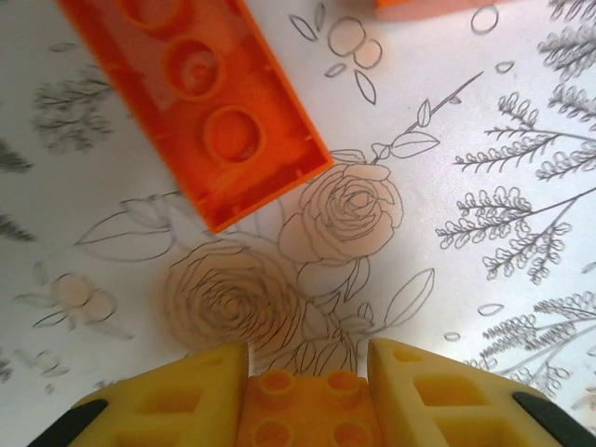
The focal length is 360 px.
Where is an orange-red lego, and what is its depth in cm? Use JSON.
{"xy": [200, 99], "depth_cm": 7.5}
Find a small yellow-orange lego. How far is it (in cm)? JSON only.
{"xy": [303, 415], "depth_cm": 7.9}
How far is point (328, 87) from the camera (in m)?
0.09
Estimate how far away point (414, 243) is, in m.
0.10
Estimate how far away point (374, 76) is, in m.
0.09
